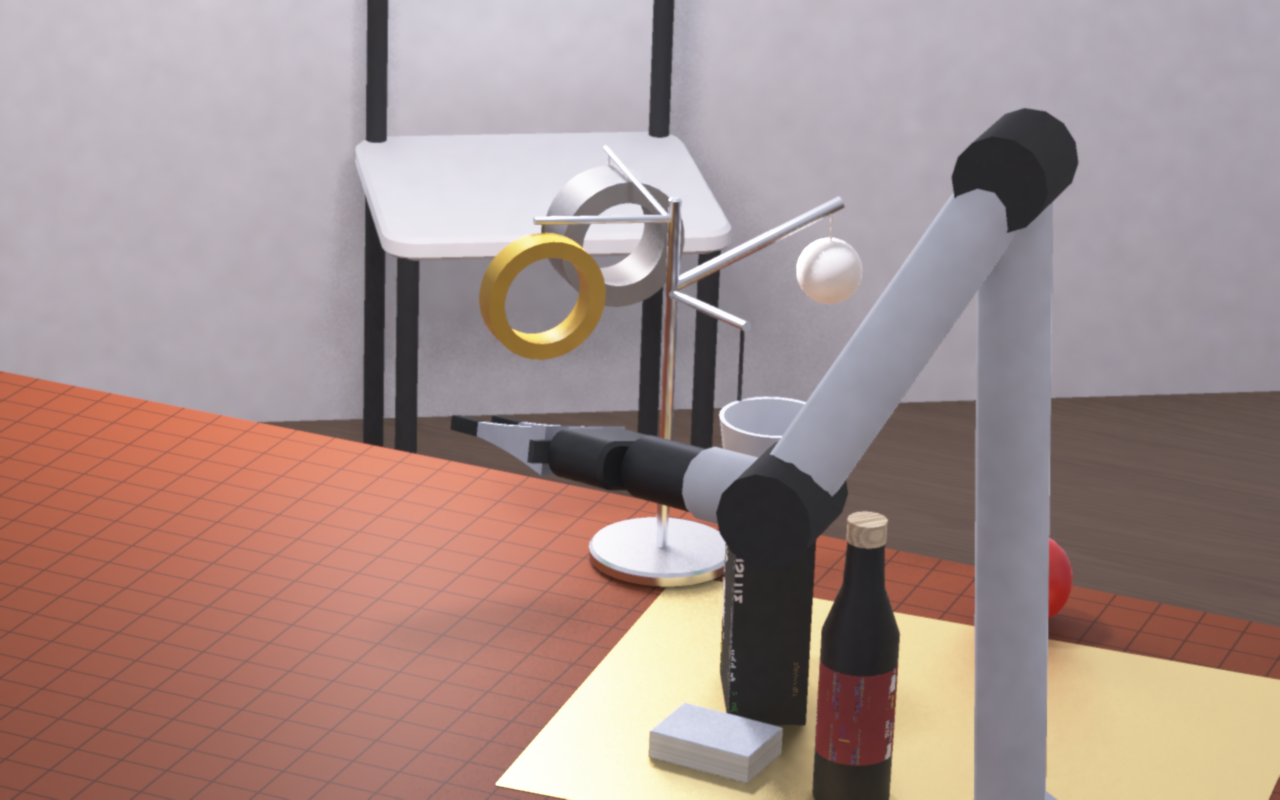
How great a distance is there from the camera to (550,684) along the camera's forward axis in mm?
3202

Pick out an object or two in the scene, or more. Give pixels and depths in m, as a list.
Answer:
- ball [829,271]: 3.375 m

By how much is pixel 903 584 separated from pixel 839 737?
0.440m

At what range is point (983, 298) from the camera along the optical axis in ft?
8.328

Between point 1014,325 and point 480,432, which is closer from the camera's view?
point 1014,325

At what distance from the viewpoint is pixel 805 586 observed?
3.101 m

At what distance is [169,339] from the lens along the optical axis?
17.804 ft

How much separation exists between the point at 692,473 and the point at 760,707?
64.5cm

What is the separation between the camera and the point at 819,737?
3006 millimetres

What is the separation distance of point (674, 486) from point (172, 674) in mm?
784

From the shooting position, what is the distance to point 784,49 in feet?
17.784

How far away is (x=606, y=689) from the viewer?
3.195 metres

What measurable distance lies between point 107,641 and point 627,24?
227.7cm

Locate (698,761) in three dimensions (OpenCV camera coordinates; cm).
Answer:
(4.6, 28.1, 306.2)

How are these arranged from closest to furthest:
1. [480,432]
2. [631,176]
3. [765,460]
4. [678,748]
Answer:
[765,460], [480,432], [678,748], [631,176]

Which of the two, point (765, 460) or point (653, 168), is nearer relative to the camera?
point (765, 460)

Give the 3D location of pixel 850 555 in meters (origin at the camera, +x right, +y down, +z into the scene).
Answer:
(0.158, 0.117, 2.954)

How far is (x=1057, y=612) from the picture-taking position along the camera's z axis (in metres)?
3.326
